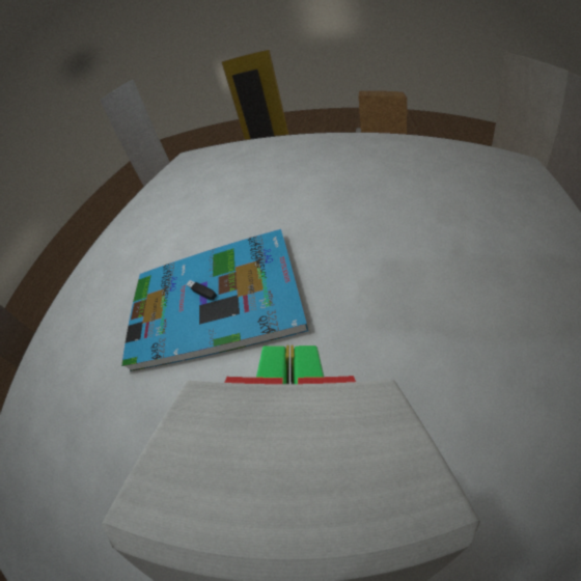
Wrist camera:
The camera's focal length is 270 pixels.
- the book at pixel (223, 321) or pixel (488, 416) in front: Pixel (488, 416).
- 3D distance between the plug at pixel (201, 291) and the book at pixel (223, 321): 0.054 meters.
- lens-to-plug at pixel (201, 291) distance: 0.324 meters.
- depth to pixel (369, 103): 1.055 meters.
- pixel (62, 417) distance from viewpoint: 0.266 meters.
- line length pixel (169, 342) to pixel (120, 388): 0.103 meters.
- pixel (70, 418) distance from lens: 0.264 meters.
